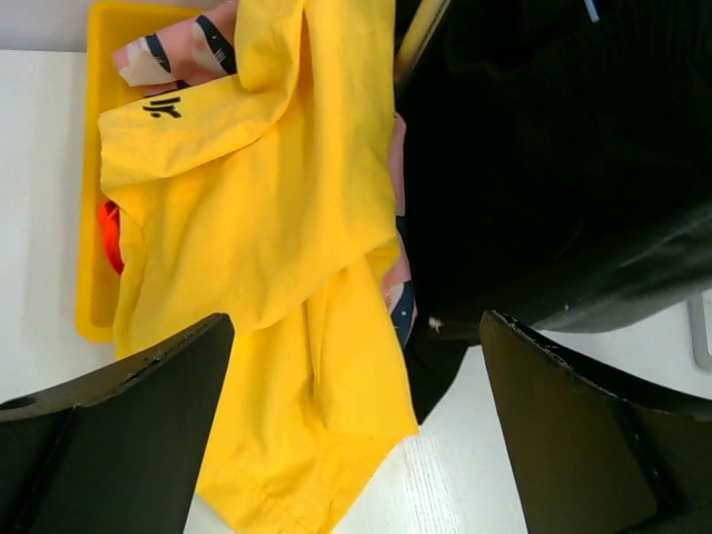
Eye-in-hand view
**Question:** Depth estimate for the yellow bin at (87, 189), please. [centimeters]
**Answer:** 37.9 centimeters

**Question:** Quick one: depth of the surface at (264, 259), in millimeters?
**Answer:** 319 millimeters

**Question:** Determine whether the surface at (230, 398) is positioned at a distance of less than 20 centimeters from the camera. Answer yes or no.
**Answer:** no

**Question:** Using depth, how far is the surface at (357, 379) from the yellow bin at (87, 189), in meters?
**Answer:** 0.290 meters

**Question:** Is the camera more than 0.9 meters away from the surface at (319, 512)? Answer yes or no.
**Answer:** no

